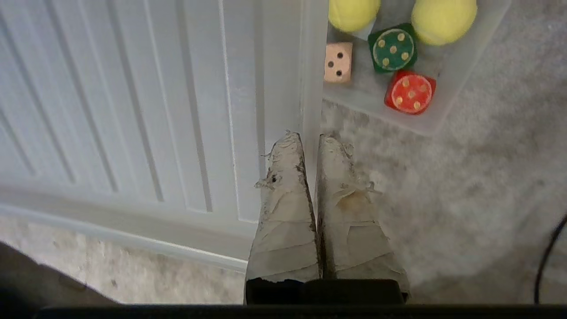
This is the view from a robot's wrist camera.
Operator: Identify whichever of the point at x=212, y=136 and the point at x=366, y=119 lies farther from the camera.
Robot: the point at x=366, y=119
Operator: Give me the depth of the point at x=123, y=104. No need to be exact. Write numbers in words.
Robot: twenty-three centimetres
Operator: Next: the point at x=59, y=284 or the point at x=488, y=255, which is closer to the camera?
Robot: the point at x=488, y=255
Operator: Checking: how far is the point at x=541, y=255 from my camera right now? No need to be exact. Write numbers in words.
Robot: forty-three centimetres
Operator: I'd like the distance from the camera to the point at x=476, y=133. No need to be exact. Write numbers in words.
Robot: thirty-nine centimetres
